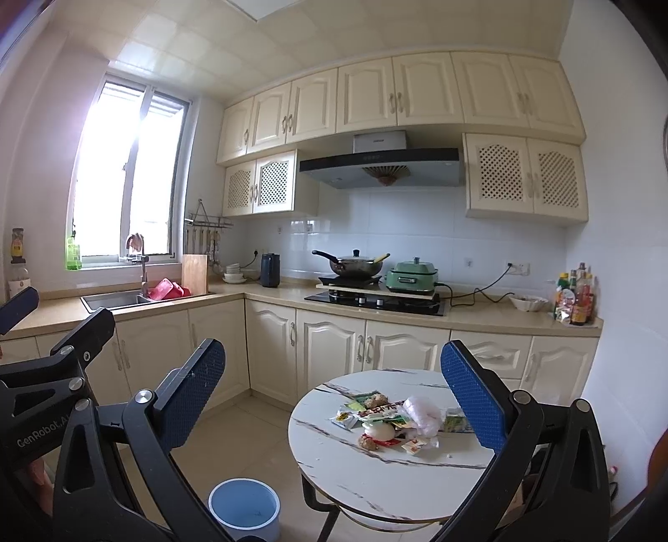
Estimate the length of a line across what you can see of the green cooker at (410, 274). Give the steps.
Physical span ≈ 25.1 cm
Edge pixels: (387, 272), (437, 277)
Span in pixels = √((437 - 387)² + (277 - 272)²) = 50 px
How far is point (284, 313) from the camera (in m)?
1.399
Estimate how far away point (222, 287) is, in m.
1.643
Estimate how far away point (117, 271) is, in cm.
114.4
